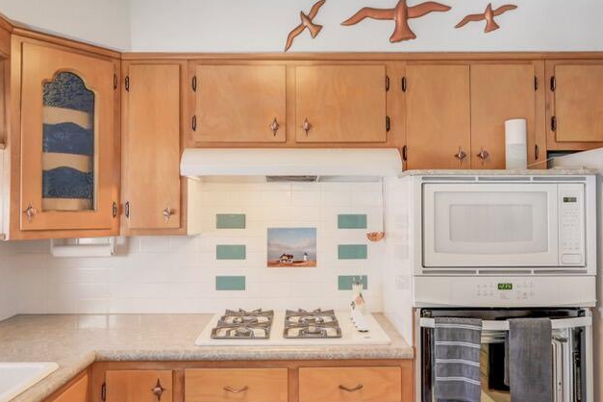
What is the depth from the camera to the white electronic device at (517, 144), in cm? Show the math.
Edges: (515, 118), (517, 171)
Actual span across the view ~ 22.7 cm
Apparent span = sqrt((517 - 515)**2 + (171 - 118)**2) = 53 px
Focal length ~ 480 px
Distance = focal length * actual span / apparent span = 480 * 22.7 / 53 = 205.6 cm
